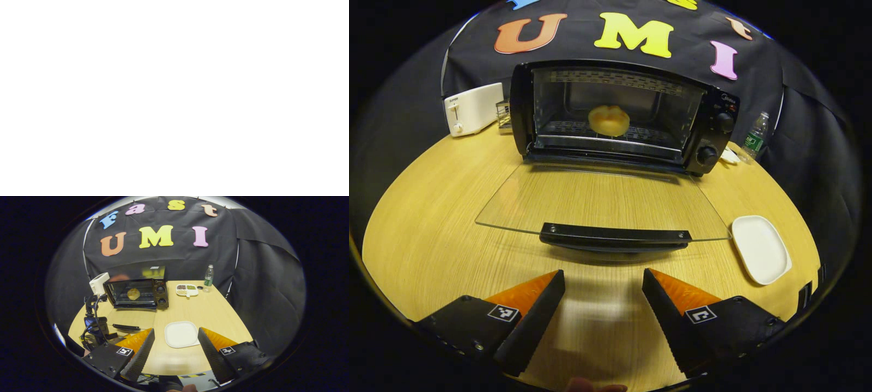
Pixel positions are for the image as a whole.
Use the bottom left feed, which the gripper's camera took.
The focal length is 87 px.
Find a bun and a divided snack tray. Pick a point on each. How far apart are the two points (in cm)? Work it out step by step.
Bun: pixel (133, 294), depth ≈ 46.4 cm
Divided snack tray: pixel (187, 289), depth ≈ 62.0 cm
Difference across the image ≈ 32.7 cm
Depth difference = 62.0 - 46.4 = 15.6 cm
Straight-line distance = √(difference across the image² + depth difference²) = √(32.7² + 15.6²) = 36.2 cm
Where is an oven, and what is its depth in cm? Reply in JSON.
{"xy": [160, 294], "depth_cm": 42.2}
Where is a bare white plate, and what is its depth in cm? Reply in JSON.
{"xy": [181, 334], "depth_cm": 33.9}
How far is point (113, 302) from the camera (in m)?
0.42
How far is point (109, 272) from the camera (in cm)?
75.3
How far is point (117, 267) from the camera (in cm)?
76.8
